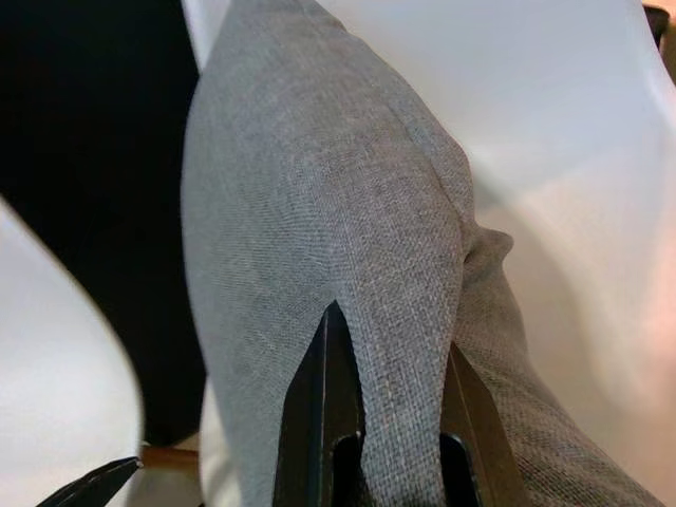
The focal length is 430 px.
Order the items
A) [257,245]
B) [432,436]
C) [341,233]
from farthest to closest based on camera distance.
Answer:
1. [257,245]
2. [341,233]
3. [432,436]

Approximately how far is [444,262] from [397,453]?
0.132ft

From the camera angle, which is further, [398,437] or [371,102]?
[371,102]

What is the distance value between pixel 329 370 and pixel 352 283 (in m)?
0.02

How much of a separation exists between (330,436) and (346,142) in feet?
0.29

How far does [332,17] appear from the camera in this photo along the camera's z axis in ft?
0.72

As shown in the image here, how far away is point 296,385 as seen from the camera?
0.238 ft

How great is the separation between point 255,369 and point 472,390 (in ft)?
0.33

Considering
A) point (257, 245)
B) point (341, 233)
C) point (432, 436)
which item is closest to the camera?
point (432, 436)

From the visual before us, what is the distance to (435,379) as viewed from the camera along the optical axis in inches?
2.78

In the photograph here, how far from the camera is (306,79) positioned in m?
0.17

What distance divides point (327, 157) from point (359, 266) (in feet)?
0.15

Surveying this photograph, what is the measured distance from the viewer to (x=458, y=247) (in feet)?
0.32

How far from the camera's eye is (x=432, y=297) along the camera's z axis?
83mm

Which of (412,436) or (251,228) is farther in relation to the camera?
(251,228)

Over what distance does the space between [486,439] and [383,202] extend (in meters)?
0.06

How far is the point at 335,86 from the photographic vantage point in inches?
6.34

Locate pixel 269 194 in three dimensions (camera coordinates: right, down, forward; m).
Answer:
(-0.023, -0.018, 0.146)

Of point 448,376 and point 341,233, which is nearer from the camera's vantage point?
point 448,376

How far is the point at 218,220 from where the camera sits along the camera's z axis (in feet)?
0.62

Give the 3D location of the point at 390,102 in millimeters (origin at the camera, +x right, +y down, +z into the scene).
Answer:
(19, -54, 157)

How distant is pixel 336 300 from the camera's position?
0.09m

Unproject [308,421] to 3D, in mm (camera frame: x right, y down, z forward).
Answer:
(-5, 27, 68)
